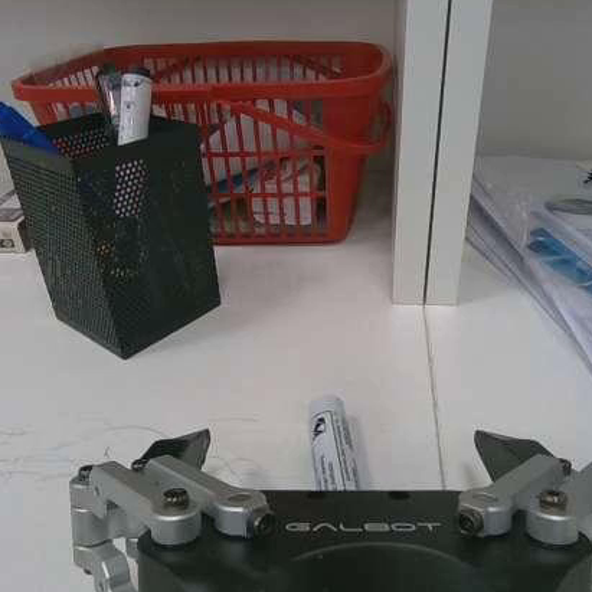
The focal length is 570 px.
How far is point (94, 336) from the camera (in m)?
0.313
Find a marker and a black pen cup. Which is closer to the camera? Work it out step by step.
Marker: at (330, 451), depth ≈ 22.3 cm
Black pen cup: at (128, 238), depth ≈ 28.3 cm
Comparison: 22.3 < 28.3
Closer to the camera: marker
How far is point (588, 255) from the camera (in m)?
0.312
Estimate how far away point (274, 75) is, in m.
0.492
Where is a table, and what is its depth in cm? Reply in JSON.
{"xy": [36, 424], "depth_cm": 26.3}
